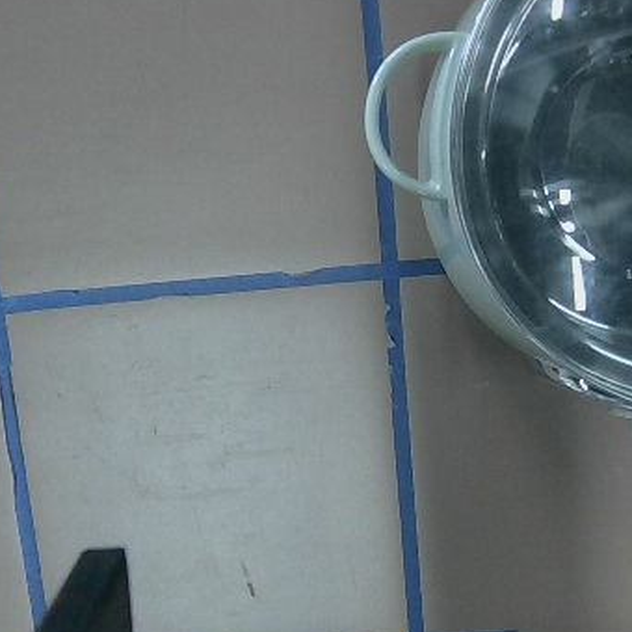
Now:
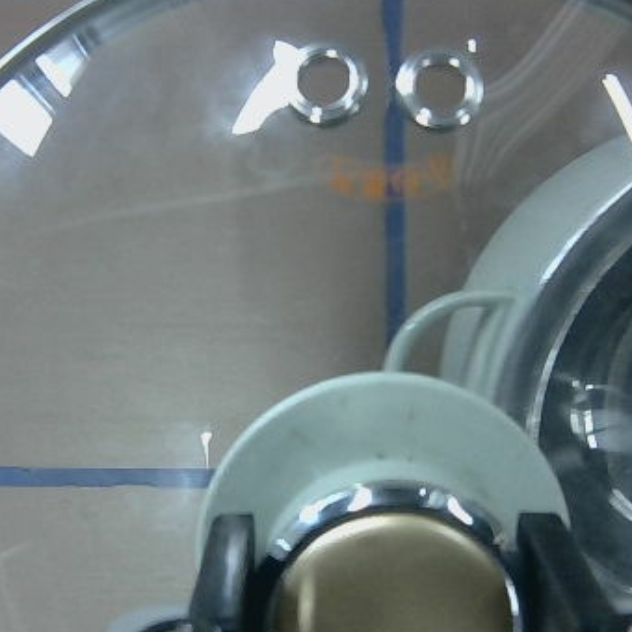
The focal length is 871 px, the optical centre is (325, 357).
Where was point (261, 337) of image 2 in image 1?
[265, 154]
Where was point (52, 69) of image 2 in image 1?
out of view
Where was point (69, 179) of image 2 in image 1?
[93, 32]
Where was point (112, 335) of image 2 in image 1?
[139, 165]
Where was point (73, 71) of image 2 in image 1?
out of view
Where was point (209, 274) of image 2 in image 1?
[217, 103]
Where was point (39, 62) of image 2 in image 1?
out of view
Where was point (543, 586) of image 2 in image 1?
on the gripper
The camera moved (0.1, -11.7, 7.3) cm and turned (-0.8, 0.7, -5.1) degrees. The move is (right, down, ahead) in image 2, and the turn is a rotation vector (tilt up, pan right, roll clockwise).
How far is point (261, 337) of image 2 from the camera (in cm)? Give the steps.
In image 1: (265, 154)
Lens distortion: small
Without the rotation = (265, 154) rotated by (0.8, -0.7, 5.1) degrees = (273, 136)
Disparity in y = 136 - 337 = -201 px
Pixels from centre = 136 - 357 = -221 px
Depth = (focal length * move down - pixels from centre * move ahead) / disparity = (871 * (-11.7) - (-221) * 7.3) / (-201) = (-10190.7 - (-1613.3)) / (-201) = -8577.4 / (-201) = 42.7 cm
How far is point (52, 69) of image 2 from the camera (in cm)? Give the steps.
In image 1: out of view, so can't triangulate
Depth by eye: about 17.9 cm
